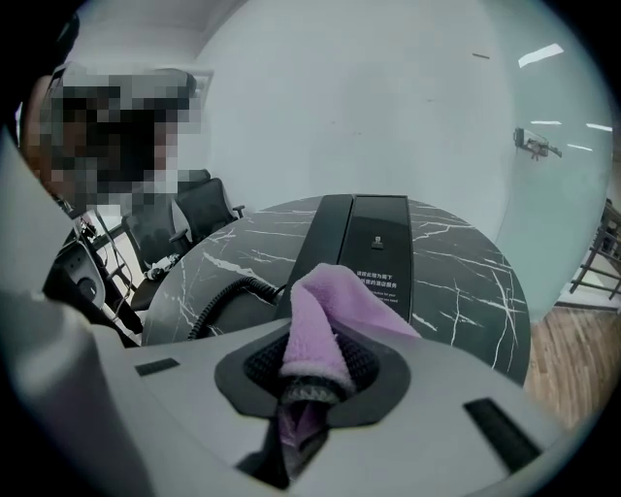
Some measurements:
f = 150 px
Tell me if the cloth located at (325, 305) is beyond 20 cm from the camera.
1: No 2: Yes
1: No
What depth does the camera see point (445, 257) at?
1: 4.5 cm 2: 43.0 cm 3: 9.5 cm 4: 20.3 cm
4: 20.3 cm
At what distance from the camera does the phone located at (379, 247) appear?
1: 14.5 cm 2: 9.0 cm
1: 14.5 cm
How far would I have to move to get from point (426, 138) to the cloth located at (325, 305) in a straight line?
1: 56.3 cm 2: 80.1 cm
2: 80.1 cm
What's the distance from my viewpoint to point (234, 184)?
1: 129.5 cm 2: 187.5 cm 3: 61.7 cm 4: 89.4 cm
1: 129.5 cm
